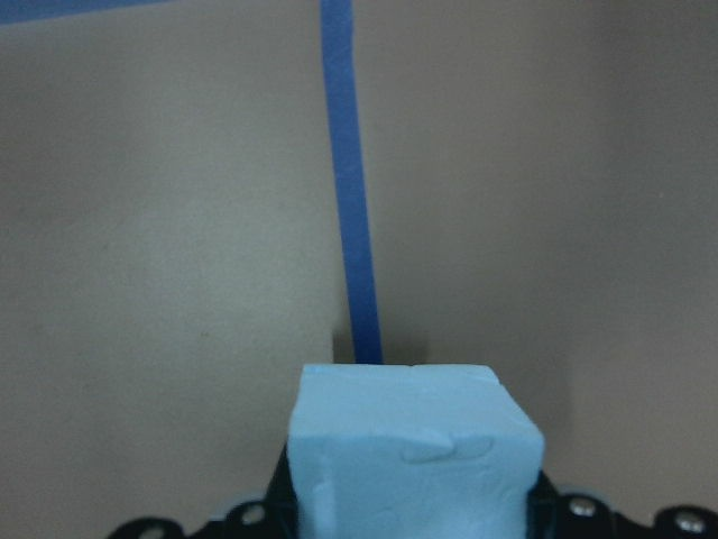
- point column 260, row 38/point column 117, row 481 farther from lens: point column 117, row 481
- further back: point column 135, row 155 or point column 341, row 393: point column 135, row 155
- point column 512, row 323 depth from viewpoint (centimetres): 18.6
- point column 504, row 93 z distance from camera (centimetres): 17.0
